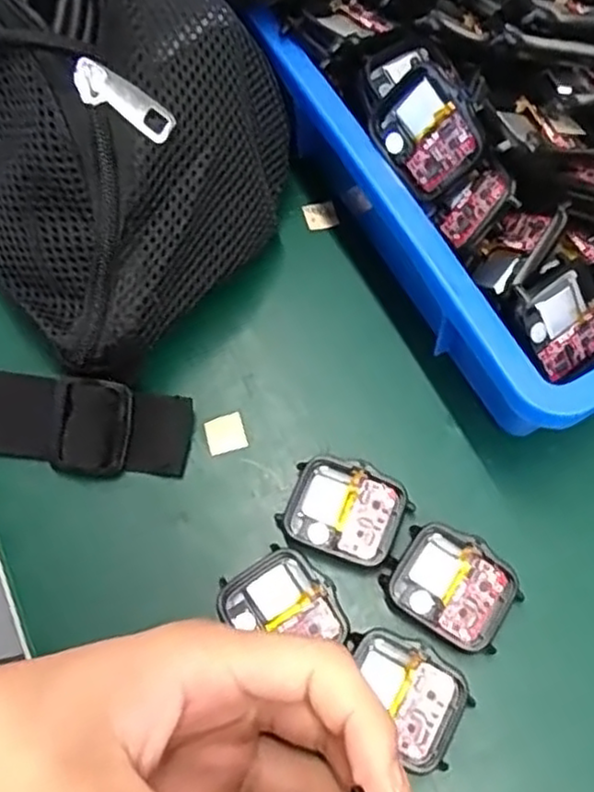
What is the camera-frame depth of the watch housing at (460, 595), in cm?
26.7
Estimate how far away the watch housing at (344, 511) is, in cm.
27.8
